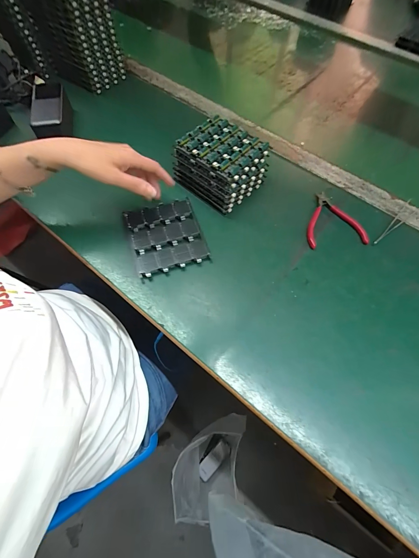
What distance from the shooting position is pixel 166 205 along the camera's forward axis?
0.432 m

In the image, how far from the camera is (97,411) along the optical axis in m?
0.366

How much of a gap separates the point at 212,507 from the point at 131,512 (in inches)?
23.20

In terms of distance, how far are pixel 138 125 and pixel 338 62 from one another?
56.4 centimetres

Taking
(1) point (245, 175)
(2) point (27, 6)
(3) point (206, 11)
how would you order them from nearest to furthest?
1. (1) point (245, 175)
2. (2) point (27, 6)
3. (3) point (206, 11)

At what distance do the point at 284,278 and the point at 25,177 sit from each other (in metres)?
0.383

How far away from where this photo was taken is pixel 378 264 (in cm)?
39.9

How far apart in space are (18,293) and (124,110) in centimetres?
54.5

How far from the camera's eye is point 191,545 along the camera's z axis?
0.801m

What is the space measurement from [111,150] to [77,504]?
61.4cm

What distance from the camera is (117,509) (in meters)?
0.855

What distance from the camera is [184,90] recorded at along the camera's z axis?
60.0 cm

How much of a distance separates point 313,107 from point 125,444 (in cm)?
78.9

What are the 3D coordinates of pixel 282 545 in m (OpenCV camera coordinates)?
(0.090, 0.328, 0.321)

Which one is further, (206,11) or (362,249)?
(206,11)

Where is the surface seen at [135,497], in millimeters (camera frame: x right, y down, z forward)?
(-248, 733, 875)

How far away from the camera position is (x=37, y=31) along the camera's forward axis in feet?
1.840

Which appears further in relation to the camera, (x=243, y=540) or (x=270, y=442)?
(x=270, y=442)

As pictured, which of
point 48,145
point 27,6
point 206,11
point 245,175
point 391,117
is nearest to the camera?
point 48,145

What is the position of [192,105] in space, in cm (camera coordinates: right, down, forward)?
(-3.8, -38.3, 57.5)

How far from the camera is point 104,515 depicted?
839 millimetres

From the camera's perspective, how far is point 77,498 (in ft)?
1.569

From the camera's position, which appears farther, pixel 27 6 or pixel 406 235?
pixel 27 6
